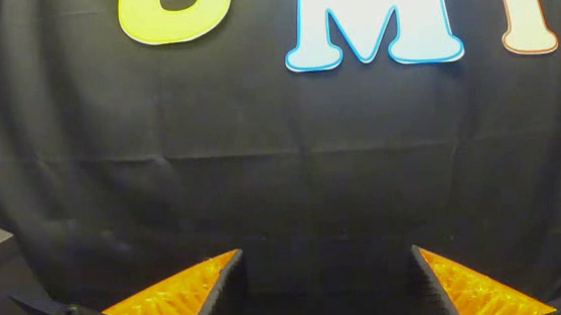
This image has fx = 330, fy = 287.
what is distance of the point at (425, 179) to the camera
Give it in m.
The point at (425, 179) is at a depth of 0.628 metres.

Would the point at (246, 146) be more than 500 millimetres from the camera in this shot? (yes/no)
yes

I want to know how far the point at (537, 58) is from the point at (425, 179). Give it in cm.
The direct distance between the point at (537, 58) and the point at (425, 179) works out to 41.9 centimetres.

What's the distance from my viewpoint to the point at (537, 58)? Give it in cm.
The point at (537, 58) sits 54.4 centimetres from the camera.

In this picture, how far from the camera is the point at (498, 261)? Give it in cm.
Measured from the camera, the point at (498, 261) is 66.5 centimetres away.

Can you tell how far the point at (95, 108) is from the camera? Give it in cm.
The point at (95, 108) appears at a camera distance of 64.1 centimetres.

